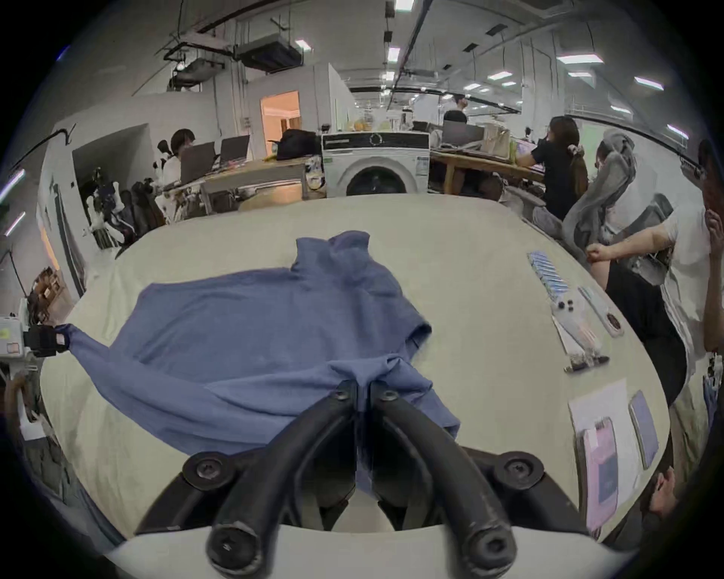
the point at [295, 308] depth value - 32.5 centimeters
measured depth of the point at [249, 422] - 15.1 centimeters
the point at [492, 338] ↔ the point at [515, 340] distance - 4.1 centimeters
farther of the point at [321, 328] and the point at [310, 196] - the point at [310, 196]
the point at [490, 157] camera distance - 91.6 centimeters
